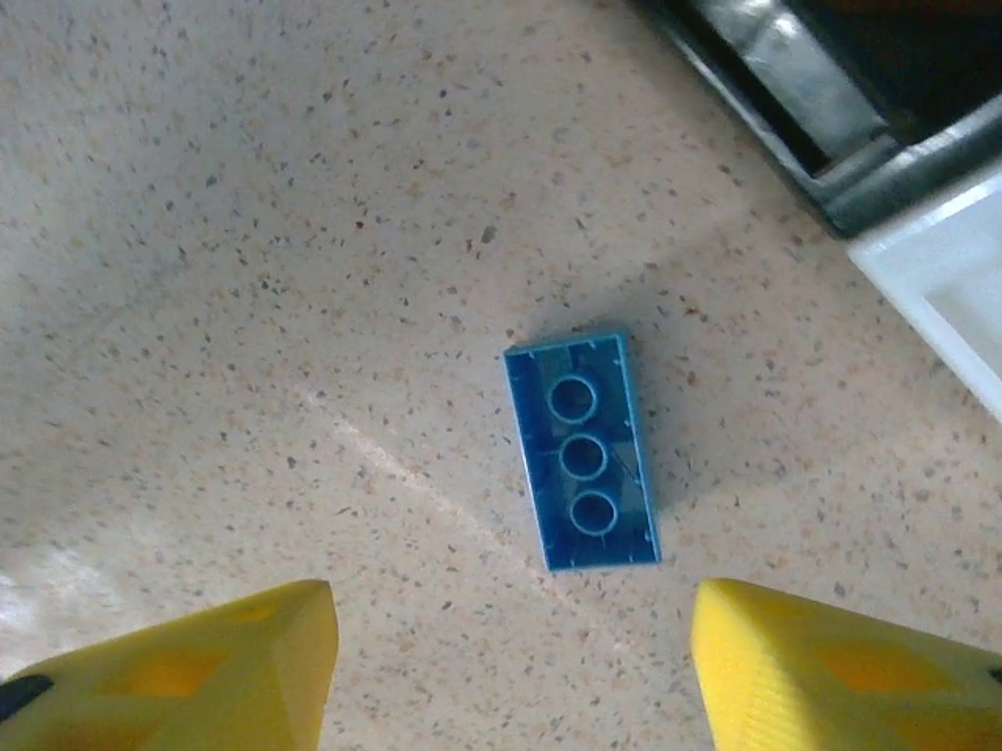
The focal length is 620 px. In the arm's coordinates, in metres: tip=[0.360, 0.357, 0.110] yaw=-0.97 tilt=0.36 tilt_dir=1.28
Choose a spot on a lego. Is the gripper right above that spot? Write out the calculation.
Lego: pixel (580, 451)
Spot straight below the gripper: (574, 459)
Error right in the picture ≈ 0.001 m
Error up in the picture ≈ 0.002 m
Picture right, in the arm's axes = (cos(yaw), sin(yaw)) = (cos(-0.97), sin(-0.97)) = (0.565, -0.825)
Picture up, in the arm's axes = (-sin(yaw), cos(yaw)) = (0.825, 0.565)
Move = error right × picture right + error up × picture up = 0.001 × (0.565, -0.825) + 0.002 × (0.825, 0.565) = (0.002, 0.000) m
Goal = tip + move = (0.360, 0.357) + (0.002, 0.000) = (0.362, 0.357) m
Length of the move = √(0.002² + 0.000²) = 0.002 m
Lined up (within 0.02 m)? 0.002 < 0.02, so yes
